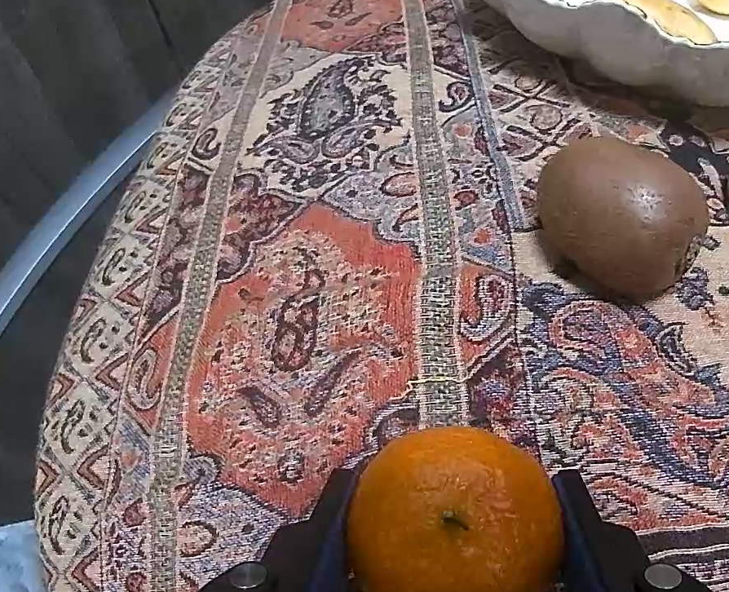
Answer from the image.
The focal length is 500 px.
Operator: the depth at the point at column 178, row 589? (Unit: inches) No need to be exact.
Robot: Around 6 in.
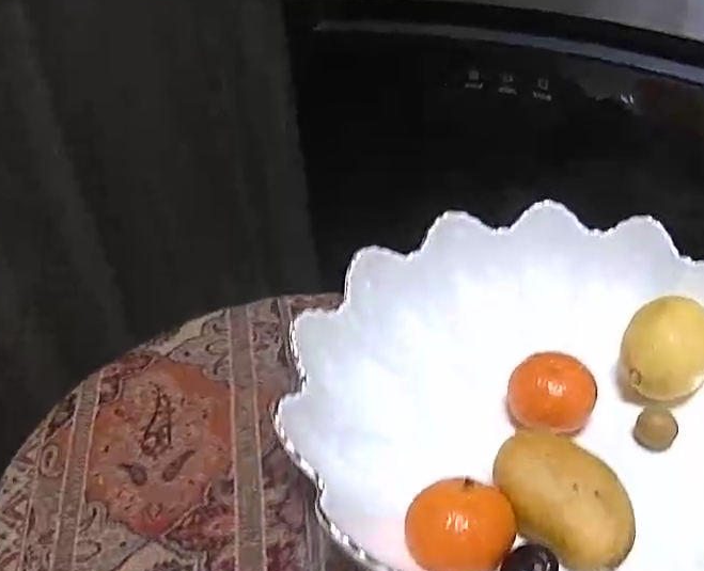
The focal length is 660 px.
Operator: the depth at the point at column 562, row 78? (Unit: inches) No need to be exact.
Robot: Around 19 in.
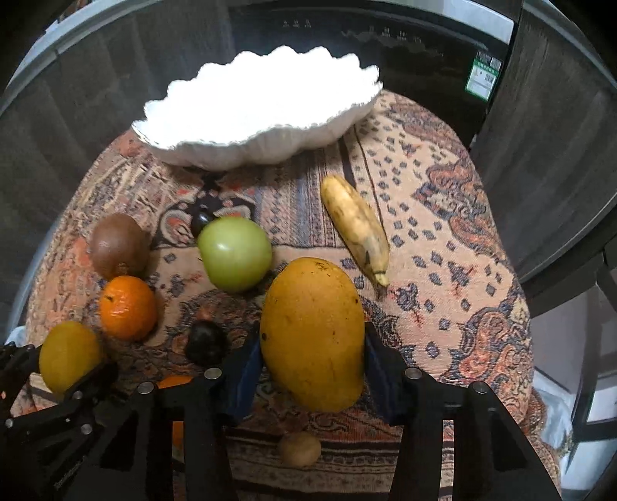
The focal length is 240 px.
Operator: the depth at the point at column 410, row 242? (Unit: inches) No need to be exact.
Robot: Around 7 in.
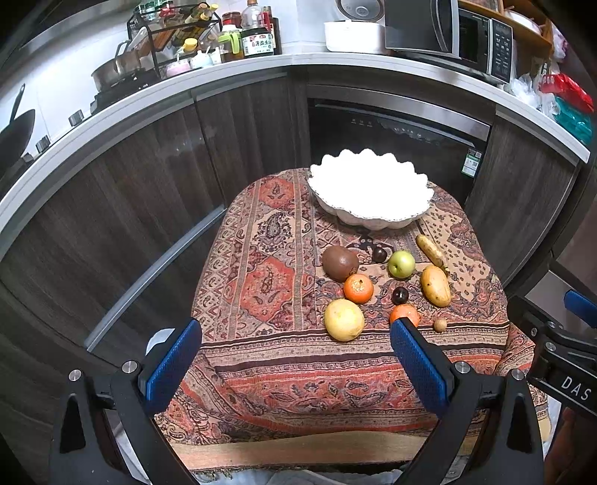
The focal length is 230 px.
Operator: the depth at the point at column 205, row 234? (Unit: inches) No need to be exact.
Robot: Around 24 in.
